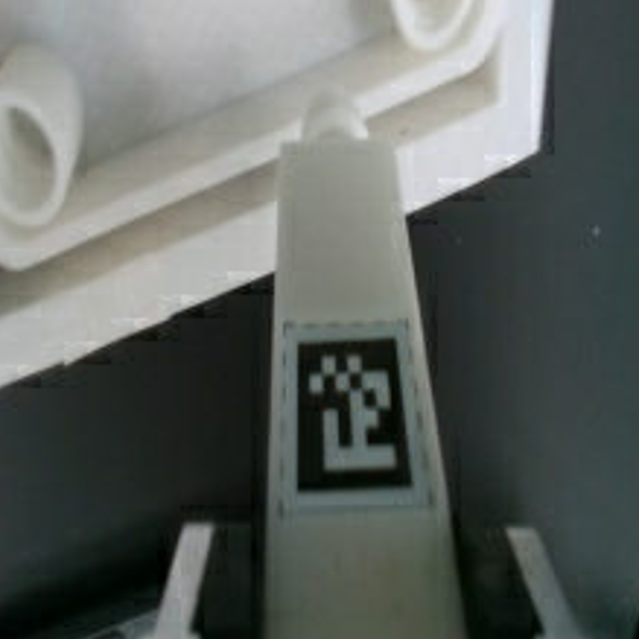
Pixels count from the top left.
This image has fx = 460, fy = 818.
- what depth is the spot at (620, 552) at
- 39.3 centimeters
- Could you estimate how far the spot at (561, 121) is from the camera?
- 23.5 centimeters
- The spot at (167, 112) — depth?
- 20.7 centimeters
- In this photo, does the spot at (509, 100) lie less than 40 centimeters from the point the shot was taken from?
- yes
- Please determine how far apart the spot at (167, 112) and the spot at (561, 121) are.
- 19.4 centimeters
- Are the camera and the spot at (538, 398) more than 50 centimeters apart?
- no
